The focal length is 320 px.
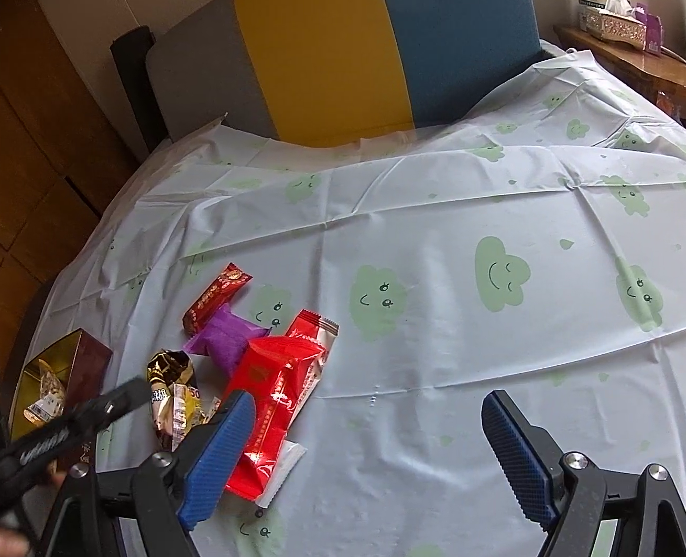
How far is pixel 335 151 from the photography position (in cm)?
76.1

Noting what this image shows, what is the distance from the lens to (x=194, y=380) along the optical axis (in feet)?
0.757

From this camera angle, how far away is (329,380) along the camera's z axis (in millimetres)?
216

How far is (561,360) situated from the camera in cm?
17.0

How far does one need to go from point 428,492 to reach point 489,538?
0.048 metres

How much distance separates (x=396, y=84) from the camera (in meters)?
0.692

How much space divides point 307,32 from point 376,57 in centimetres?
18.5

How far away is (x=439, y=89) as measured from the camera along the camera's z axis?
2.218ft

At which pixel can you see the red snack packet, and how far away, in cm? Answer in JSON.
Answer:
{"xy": [270, 408], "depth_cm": 18.5}

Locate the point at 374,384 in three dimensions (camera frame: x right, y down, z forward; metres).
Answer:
(0.020, 0.070, 0.204)

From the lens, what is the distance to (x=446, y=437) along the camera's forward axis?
0.553 feet

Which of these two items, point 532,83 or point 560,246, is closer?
point 560,246

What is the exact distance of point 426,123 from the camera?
746 mm

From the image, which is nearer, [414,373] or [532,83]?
[414,373]

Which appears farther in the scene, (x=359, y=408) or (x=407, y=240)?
(x=407, y=240)

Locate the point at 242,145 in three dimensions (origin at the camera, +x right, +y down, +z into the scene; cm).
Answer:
(-24.3, -32.2, 70.6)

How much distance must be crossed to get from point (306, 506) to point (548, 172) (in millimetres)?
359

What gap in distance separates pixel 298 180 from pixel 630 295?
1.186ft
